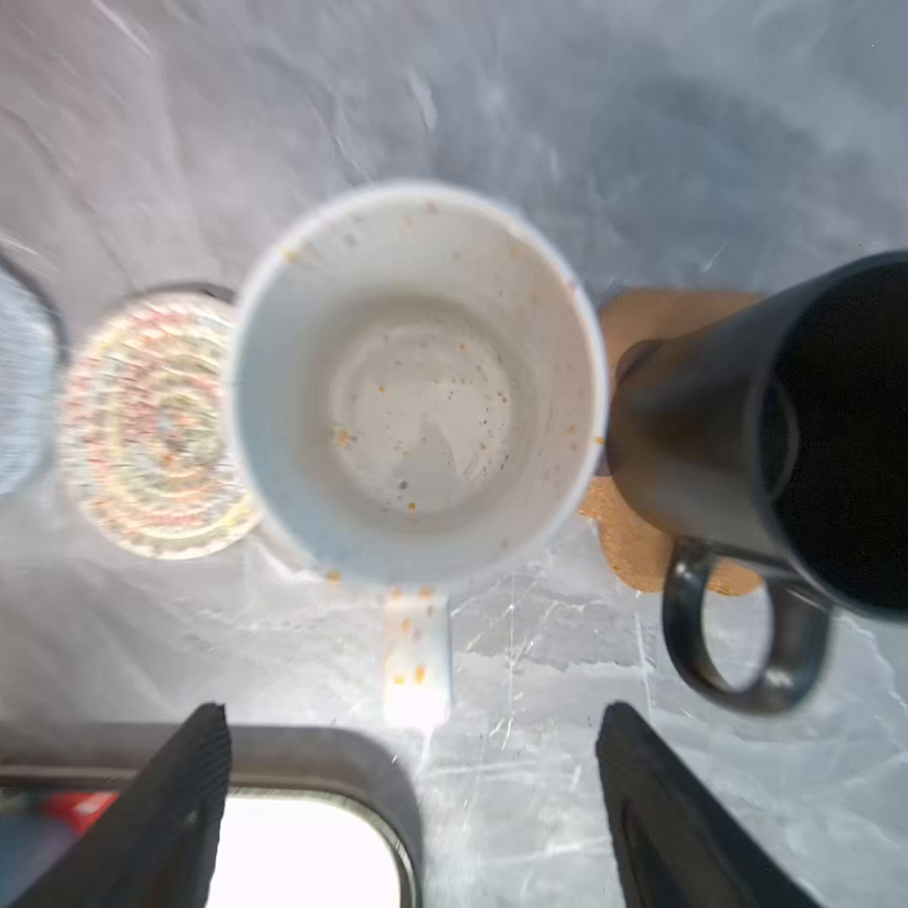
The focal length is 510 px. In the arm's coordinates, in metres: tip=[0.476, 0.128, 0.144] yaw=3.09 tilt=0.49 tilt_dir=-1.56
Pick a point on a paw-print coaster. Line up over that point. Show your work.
Paw-print coaster: at (640, 542)
Where the gripper would land: (420, 661)
Offset right in the image ≈ 0.091 m
Offset up in the image ≈ 0.012 m
Image right, in the arm's axes = (cos(yaw), sin(yaw)) = (cos(3.09), sin(3.09)) = (-0.999, 0.052)
Image up, in the arm's axes = (-sin(yaw), cos(yaw)) = (-0.052, -0.999)
Move = offset right · image right + offset up · image up = 0.091 · (-0.999, 0.052) + 0.012 · (-0.052, -0.999) = (-0.092, -0.007) m
Target = tip + move = (0.476, 0.128) + (-0.092, -0.007) = (0.384, 0.121) m
Distance to move = √((-0.092)² + (-0.007)²) = 0.092 m
Lined up before moving (within 0.02 m)? 0.092 ≥ 0.02, so no
